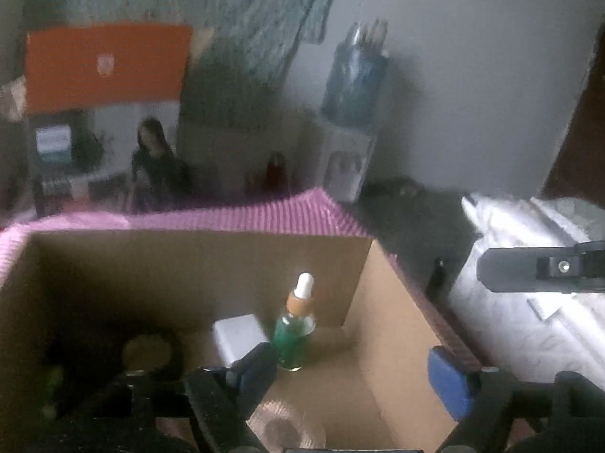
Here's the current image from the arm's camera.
The displacement taking the cardboard box located at (x=363, y=382) to the white cap located at (x=302, y=292), expressed in the camera's left/right, up/down and forward/back, is 49 mm to the left, 89 mm up and 48 mm back.
In camera directions, the dropper bottle located at (x=294, y=326) must be moved to the cardboard box located at (x=363, y=382) by 57 mm to the right, 59 mm down and 36 mm forward.
